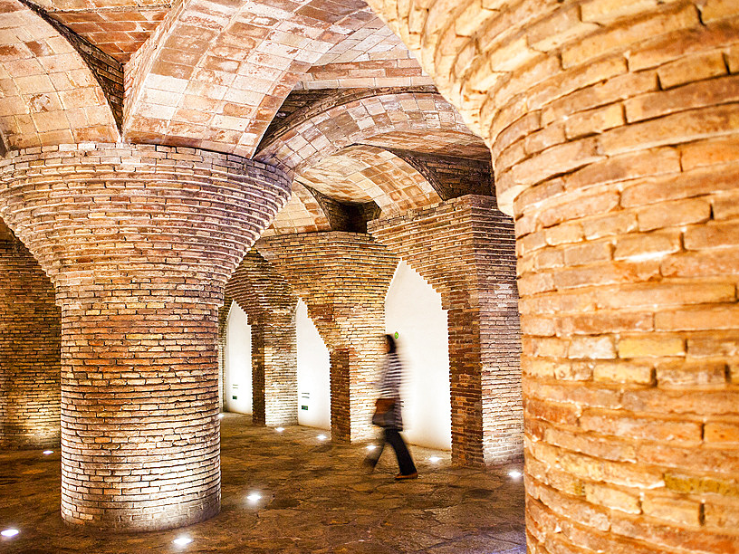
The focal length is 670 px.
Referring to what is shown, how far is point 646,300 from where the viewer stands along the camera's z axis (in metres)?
1.73

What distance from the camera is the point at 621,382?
70.0 inches

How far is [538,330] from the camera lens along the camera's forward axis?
6.81 feet

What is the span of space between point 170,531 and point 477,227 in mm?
4907

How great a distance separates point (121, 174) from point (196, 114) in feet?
2.86

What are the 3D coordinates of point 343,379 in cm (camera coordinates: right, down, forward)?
(-43, 171, 1110)

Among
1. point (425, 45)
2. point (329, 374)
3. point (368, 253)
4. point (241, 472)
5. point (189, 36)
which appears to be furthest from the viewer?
point (329, 374)

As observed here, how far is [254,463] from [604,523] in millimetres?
8011

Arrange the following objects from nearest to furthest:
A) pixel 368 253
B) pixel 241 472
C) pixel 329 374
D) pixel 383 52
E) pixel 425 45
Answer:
pixel 425 45 → pixel 383 52 → pixel 241 472 → pixel 368 253 → pixel 329 374

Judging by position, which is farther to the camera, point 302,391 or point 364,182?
point 302,391

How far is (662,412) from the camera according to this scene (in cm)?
169

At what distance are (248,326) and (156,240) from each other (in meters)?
9.76

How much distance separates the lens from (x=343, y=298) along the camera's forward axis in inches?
426

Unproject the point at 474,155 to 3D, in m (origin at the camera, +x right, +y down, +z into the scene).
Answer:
(1.36, -1.58, 8.73)

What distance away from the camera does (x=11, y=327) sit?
11148 millimetres

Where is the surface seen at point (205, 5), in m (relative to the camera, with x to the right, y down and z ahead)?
(-1.15, -1.90, 4.67)

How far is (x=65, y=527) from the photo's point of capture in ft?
20.4

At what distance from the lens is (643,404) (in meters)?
1.72

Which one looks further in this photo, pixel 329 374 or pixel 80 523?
pixel 329 374

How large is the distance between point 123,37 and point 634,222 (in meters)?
4.86

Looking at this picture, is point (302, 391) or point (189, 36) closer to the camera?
point (189, 36)

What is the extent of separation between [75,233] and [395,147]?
12.9 feet

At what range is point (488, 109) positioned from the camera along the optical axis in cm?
234
